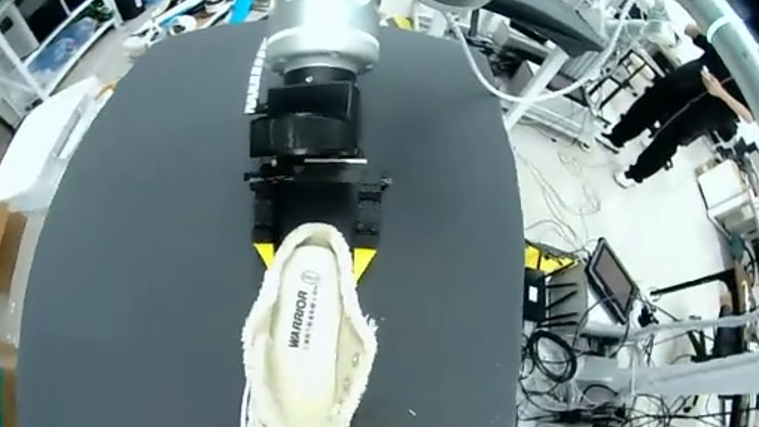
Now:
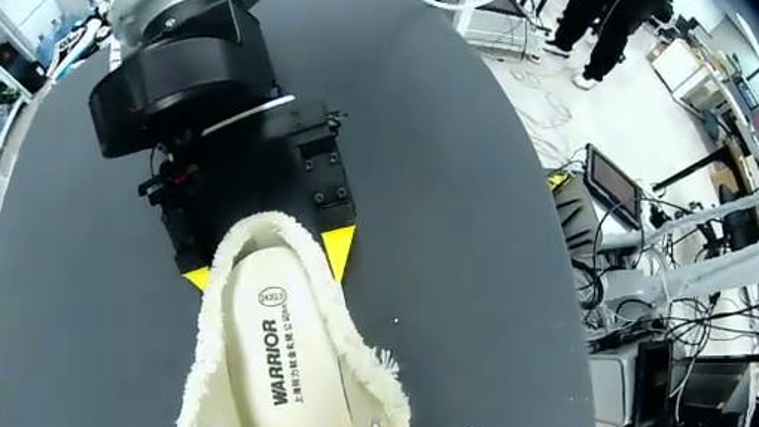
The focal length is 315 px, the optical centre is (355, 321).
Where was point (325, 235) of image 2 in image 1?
[356, 250]
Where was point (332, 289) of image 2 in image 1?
[351, 285]
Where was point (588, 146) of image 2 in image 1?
[600, 240]
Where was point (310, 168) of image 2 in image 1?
[361, 207]
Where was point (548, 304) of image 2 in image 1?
[493, 341]
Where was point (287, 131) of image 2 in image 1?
[356, 181]
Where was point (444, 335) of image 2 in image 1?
[413, 338]
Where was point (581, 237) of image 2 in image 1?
[568, 317]
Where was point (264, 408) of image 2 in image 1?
[281, 347]
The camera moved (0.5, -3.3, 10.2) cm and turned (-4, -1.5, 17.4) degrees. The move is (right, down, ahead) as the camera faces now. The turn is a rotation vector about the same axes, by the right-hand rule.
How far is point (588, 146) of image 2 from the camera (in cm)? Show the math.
Same point in image 1: (600, 240)
Lens distortion: too large to triangulate
Estimated depth ≈ 66.5 cm
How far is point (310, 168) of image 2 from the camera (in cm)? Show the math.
Same point in image 1: (361, 207)
Lens distortion: too large to triangulate
Estimated depth ≈ 15.0 cm
